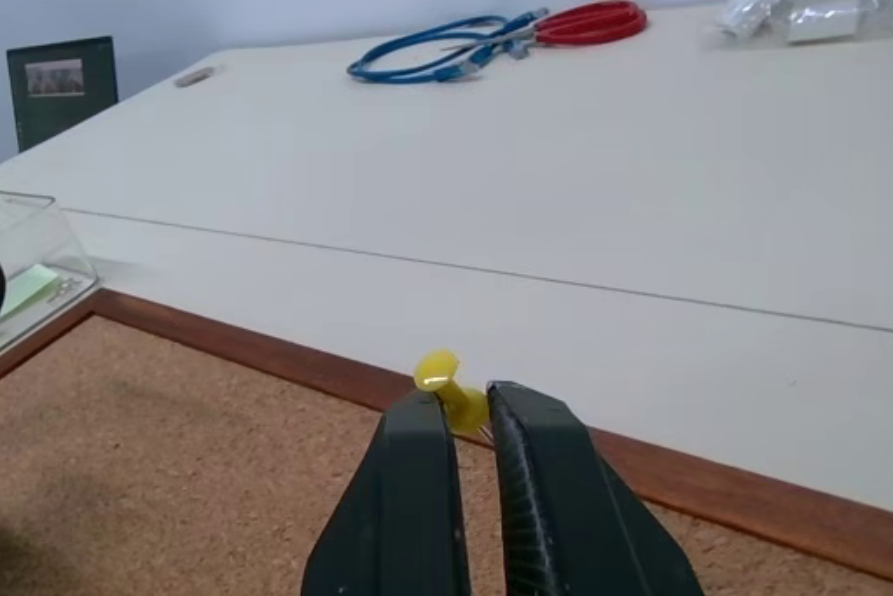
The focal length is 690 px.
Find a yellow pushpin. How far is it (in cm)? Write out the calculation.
Pixel: (434, 376)
Opposite edges: (425, 356), (479, 429)
Span in the image = sqrt((479 - 425)^2 + (429 - 356)^2) = 91 px
True span ≈ 1.5 cm
Depth = focal length * true span / span in the image = 690 * 1.5 / 91 = 11.4 cm
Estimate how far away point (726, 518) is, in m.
0.167
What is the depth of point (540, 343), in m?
0.253
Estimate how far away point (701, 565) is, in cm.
16.1
